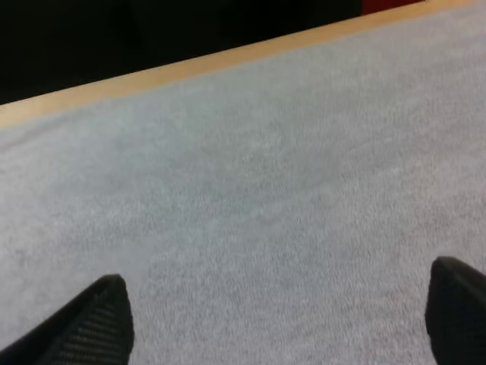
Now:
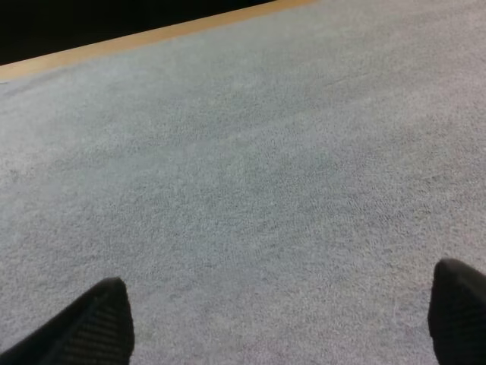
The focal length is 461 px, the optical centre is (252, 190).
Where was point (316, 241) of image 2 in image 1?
out of view
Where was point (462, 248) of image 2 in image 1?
out of view
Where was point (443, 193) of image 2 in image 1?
out of view
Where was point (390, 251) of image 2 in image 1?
out of view
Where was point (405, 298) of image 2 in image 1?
out of view
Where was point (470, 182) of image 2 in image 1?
out of view
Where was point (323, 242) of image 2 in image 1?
out of view
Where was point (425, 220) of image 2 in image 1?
out of view
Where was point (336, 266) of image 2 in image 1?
out of view
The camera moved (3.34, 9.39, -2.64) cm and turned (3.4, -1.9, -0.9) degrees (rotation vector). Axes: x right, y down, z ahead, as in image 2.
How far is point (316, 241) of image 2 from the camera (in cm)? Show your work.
Same point in image 1: out of view, so can't triangulate
Depth by eye ≈ 33.4 cm
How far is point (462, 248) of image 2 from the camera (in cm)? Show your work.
Same point in image 1: out of view, so can't triangulate
Depth by eye ≈ 30.9 cm
